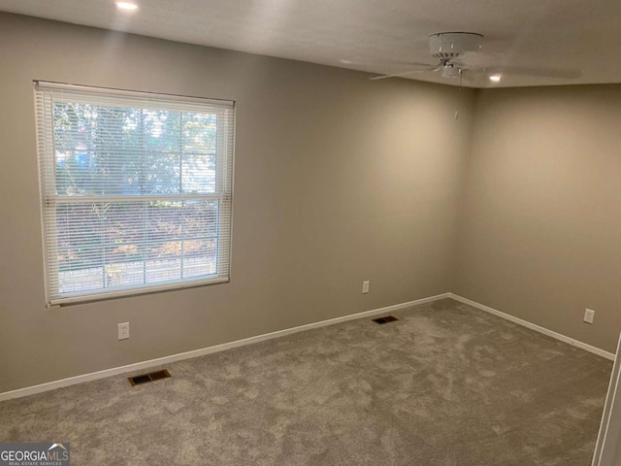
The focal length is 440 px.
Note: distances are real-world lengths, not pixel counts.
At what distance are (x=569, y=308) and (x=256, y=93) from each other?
338 cm

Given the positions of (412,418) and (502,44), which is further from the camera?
(412,418)

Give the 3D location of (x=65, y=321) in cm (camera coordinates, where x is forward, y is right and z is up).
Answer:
(284, -159, -58)

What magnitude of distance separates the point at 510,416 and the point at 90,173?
3.13 metres

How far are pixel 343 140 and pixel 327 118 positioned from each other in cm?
25

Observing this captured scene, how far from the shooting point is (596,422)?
285 cm

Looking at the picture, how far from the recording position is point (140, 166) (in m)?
2.93

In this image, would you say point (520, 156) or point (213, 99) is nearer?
point (213, 99)

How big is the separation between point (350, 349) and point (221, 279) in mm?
1225

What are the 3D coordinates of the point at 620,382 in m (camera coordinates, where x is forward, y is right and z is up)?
(0.53, 0.38, -0.18)

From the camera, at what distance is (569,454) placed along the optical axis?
8.31ft

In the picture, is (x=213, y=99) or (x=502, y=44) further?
(x=213, y=99)

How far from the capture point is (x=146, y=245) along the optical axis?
3.08m

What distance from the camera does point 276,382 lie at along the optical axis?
3.09 metres

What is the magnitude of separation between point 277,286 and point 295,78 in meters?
1.71

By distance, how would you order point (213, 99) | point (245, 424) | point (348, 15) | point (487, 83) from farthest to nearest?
point (487, 83)
point (213, 99)
point (245, 424)
point (348, 15)

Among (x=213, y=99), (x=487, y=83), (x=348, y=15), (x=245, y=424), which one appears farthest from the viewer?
(x=487, y=83)

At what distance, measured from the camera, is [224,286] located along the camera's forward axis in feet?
11.3

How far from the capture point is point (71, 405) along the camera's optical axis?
2.70 metres

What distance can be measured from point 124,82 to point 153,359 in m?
1.95

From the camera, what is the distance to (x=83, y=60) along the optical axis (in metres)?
2.62

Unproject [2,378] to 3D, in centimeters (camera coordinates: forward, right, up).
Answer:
(270, -190, -90)

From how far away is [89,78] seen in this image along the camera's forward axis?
2652 millimetres
